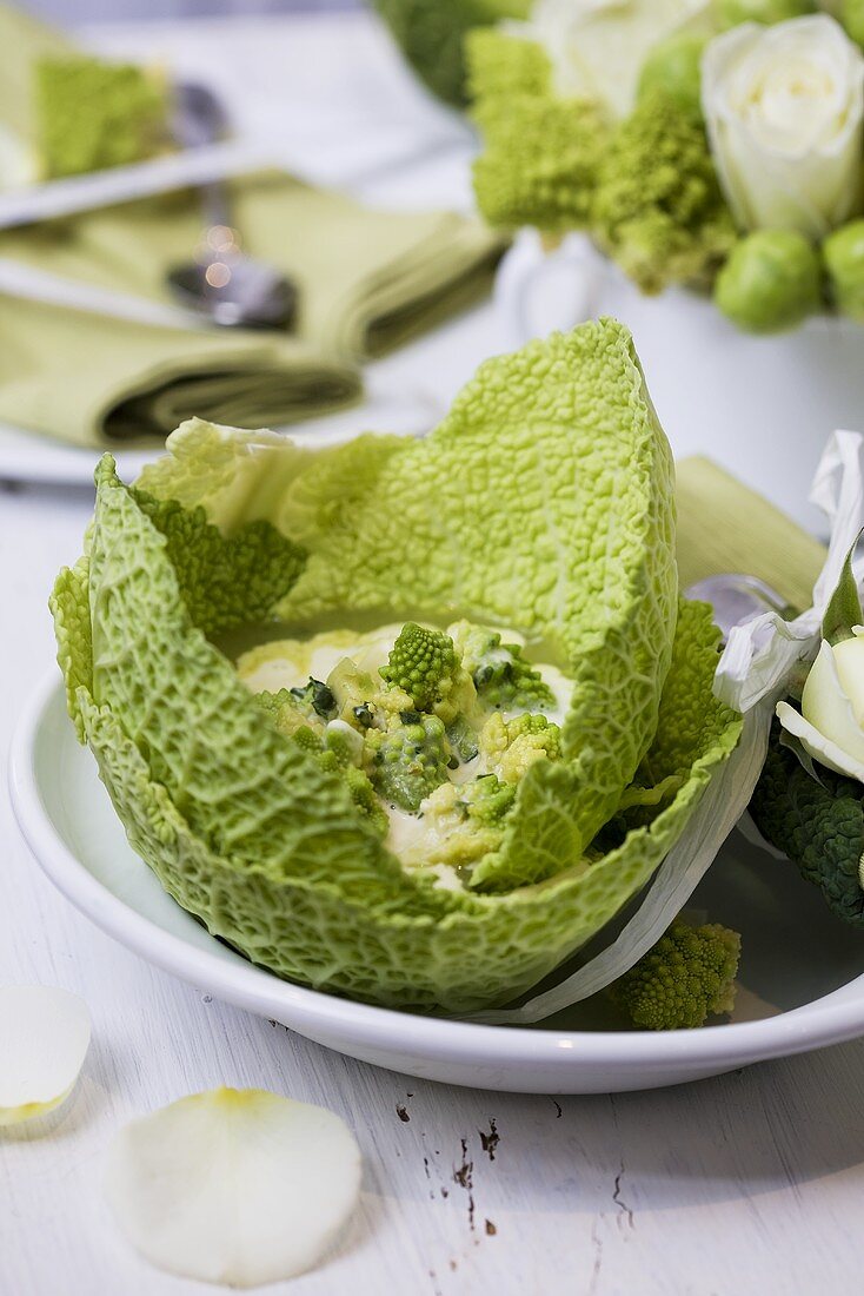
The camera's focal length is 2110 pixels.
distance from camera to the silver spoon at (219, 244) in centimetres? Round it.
The silver spoon at (219, 244) sits 94 cm from the camera.
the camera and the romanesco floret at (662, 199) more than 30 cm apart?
Yes.
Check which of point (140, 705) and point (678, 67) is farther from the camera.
In this photo, of point (140, 705) and point (678, 67), the more distant one is point (678, 67).
